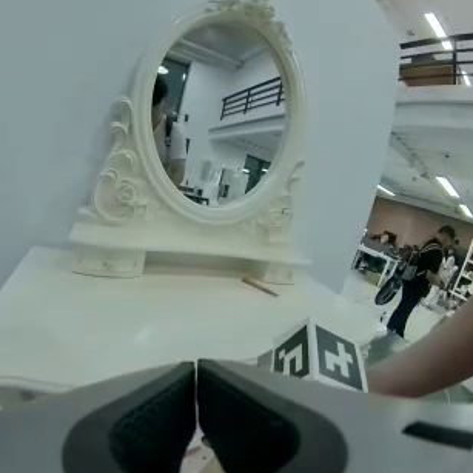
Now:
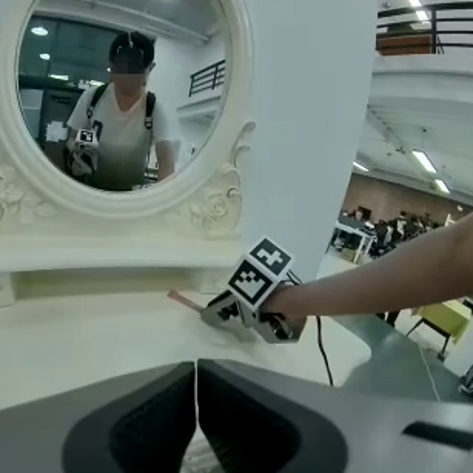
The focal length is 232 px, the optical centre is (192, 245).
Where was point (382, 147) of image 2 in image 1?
[408, 172]
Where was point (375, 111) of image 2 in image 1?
[399, 138]
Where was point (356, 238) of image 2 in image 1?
[381, 261]
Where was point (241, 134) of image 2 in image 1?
[294, 169]
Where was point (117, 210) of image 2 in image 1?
[210, 218]
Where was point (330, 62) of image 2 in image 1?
[359, 111]
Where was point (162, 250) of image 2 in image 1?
[240, 248]
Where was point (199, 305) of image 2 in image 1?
[267, 289]
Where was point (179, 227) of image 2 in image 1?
[248, 233]
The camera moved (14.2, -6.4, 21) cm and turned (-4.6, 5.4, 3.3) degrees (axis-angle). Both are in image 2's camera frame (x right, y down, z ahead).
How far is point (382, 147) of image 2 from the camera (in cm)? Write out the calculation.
Same point in image 1: (408, 172)
Lens distortion: too large to triangulate
Depth by eye ≈ 339.0 cm
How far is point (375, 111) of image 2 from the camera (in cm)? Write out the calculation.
Same point in image 1: (399, 138)
Lens distortion: too large to triangulate
Depth by eye ≈ 280.7 cm
